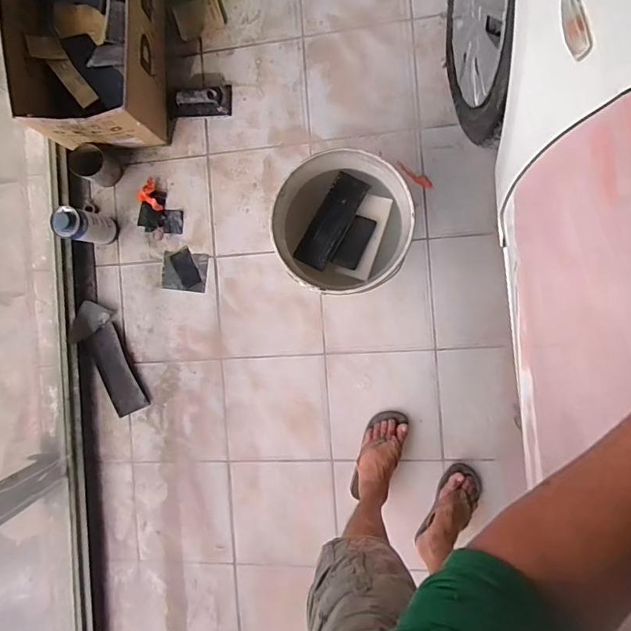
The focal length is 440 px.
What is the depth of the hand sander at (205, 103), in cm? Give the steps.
Edge pixels: (170, 102), (232, 100)
Actual span ≈ 17.5 cm
Span in pixels = √((232 - 170)² + (102 - 100)²) = 62 px
Depth = focal length · actual span / span in pixels = 440 · 17.5 / 62 = 124.2 cm
